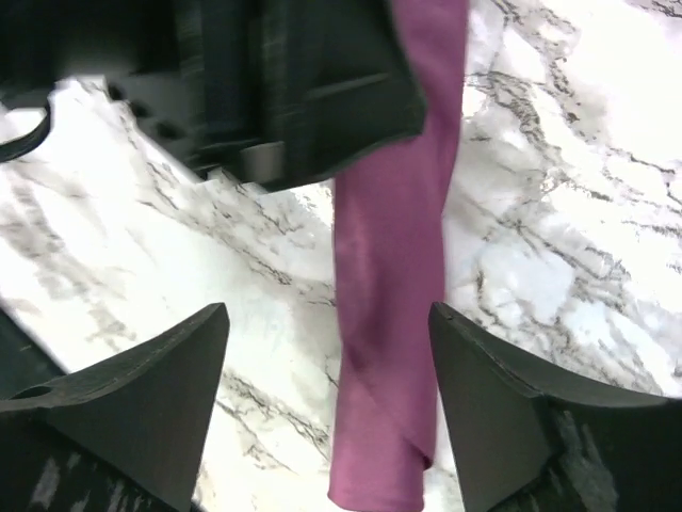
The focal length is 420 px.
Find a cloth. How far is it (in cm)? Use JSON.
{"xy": [389, 197], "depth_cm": 16.9}
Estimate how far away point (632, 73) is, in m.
0.16
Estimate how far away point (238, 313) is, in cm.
23.3
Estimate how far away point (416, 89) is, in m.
0.15
